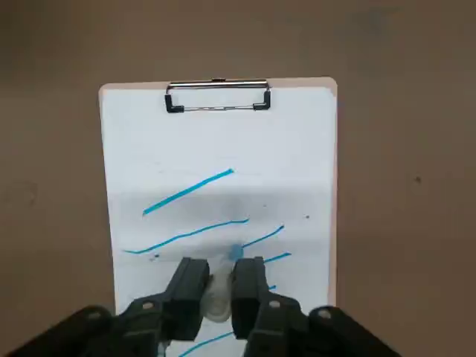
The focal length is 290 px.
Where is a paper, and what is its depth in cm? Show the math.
Pixel: (202, 184)
Opposite edges: (108, 200), (332, 200)
Span in the image = 332 - 108 = 224 px
True span ~ 21.7 cm
Distance = focal length * true span / span in the image = 290 * 21.7 / 224 = 28.1 cm
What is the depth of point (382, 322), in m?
0.300
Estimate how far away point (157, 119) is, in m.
0.268
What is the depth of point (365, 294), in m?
0.296
